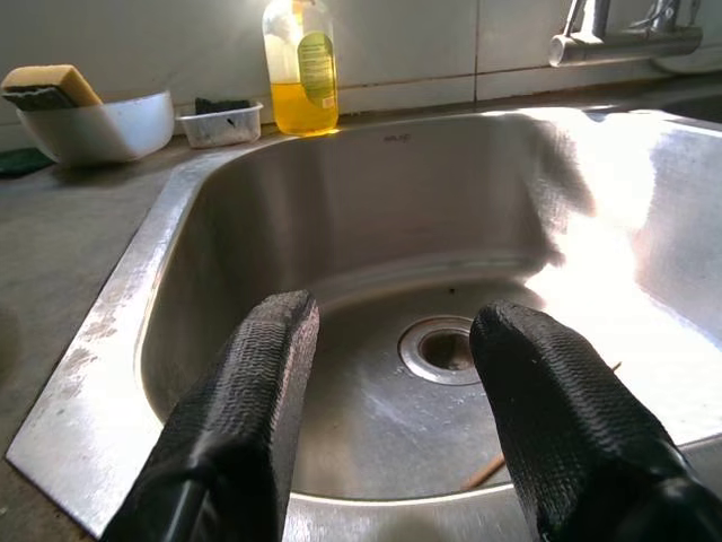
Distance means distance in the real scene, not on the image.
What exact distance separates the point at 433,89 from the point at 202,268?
0.382 metres

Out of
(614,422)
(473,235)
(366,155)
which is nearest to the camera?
(614,422)

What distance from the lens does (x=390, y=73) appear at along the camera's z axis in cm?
53.3

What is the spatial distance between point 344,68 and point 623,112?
303 millimetres

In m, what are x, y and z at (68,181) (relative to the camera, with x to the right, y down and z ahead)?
(-0.253, -0.076, 0.392)

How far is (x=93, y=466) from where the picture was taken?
12.0 cm

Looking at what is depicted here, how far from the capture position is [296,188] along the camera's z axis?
47.6 centimetres

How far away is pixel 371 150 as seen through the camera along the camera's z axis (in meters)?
0.505

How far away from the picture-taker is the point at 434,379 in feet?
1.432

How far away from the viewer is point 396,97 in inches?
21.47

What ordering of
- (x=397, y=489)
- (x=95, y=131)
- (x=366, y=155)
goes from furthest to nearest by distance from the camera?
(x=366, y=155)
(x=95, y=131)
(x=397, y=489)

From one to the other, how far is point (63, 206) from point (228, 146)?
0.165 meters

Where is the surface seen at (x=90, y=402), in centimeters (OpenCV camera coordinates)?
(-8.5, 4.1, 14.2)

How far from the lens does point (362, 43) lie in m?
0.513

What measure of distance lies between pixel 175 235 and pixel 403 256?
1.104 ft

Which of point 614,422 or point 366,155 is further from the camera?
point 366,155

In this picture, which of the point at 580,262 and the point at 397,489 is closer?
the point at 397,489

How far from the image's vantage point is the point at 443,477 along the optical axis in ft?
1.119

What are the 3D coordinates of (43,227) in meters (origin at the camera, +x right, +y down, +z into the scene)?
(-0.205, -0.027, 0.294)

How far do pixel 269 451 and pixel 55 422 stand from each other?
0.360 ft

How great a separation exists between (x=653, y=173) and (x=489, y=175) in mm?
166

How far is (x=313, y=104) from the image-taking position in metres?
0.465

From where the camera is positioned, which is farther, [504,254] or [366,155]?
[504,254]
